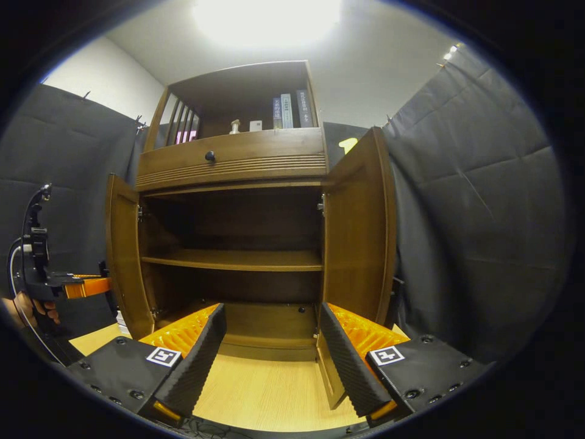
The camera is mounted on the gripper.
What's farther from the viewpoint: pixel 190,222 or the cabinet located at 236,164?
pixel 190,222
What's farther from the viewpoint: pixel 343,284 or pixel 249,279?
pixel 249,279
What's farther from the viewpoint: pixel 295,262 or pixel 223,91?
pixel 223,91
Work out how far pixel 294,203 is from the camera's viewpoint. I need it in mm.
766mm
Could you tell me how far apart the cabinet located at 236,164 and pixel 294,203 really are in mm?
359mm
